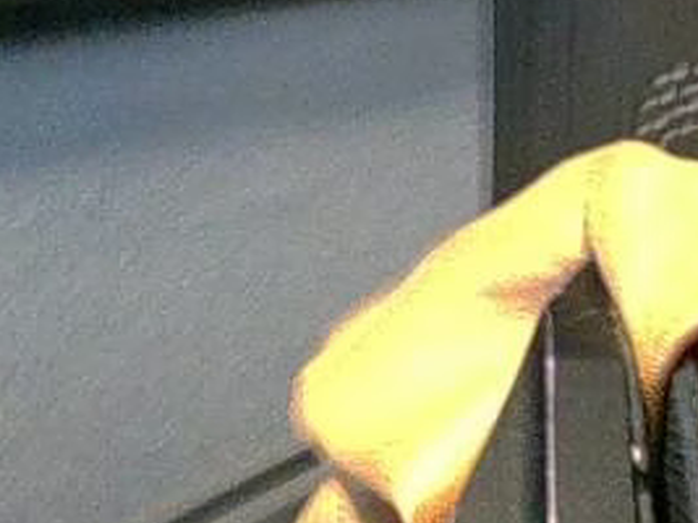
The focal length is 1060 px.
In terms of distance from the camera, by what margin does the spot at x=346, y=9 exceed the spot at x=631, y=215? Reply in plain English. By about 472 millimetres.
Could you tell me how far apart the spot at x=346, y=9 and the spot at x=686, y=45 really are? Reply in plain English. Estimated: 288 millimetres.
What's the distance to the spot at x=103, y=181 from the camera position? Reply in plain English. That's 530 millimetres.
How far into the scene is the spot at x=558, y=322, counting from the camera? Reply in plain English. 94 millimetres.
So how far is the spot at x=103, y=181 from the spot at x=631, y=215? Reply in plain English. Looks like 448 millimetres.
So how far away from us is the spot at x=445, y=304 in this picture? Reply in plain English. It's about 130 millimetres away.
